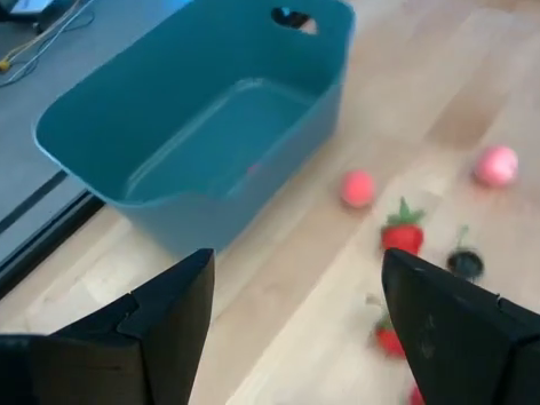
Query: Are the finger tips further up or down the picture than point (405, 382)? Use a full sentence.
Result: The finger tips are further up in the picture.
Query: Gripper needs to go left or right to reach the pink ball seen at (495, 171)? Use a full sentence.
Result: Compared with the jaws, the pink ball seen at (495, 171) is off to the right.
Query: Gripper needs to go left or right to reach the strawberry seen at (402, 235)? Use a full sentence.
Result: Compared with the jaws, the strawberry seen at (402, 235) is off to the right.
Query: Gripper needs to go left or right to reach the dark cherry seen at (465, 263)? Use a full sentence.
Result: Compared with the jaws, the dark cherry seen at (465, 263) is off to the right.
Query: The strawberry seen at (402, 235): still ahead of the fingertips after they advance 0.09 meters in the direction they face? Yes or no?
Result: yes
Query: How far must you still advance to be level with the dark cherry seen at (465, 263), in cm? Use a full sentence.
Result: Along the gripper's pointing direction, the dark cherry seen at (465, 263) lies ahead of the fingertips by 15.0 centimeters.
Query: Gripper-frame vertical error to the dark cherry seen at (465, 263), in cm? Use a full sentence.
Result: The up/down offset of the dark cherry seen at (465, 263) from the tool axis, in the gripper frame, is 8.3 centimeters down.
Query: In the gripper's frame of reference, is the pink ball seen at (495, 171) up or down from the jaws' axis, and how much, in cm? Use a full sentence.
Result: The up/down offset of the pink ball seen at (495, 171) from the tool axis, in gripper coordinates, is 2.7 centimeters down.
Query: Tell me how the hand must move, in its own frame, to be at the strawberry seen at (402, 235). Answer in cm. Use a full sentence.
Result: The fingertips will meet the strawberry seen at (402, 235) after a gripper-frame move of 10.6 centimeters right, 6.9 centimeters down and 17.2 centimeters forward.
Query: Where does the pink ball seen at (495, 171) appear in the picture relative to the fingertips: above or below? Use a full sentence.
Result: In the picture, the pink ball seen at (495, 171) is above the fingertips.
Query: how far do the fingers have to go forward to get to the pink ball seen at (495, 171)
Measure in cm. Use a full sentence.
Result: The forward offset of the pink ball seen at (495, 171) from the gripper's fingertips along the approach axis is 21.1 centimeters.
